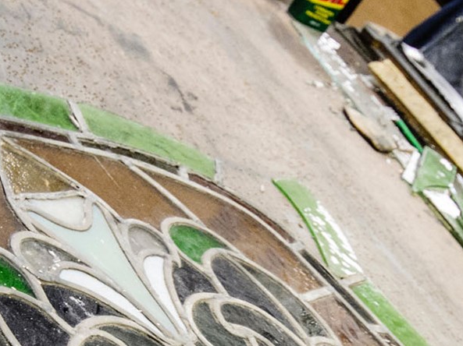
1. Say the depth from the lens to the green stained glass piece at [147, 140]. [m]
I'd estimate 0.680 meters.
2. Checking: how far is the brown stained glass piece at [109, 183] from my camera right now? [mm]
594 millimeters, roughly.
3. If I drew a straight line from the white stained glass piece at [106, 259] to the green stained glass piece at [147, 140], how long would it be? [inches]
About 6.8 inches apart.
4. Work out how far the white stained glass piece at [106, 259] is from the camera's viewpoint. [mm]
That's 527 millimeters.
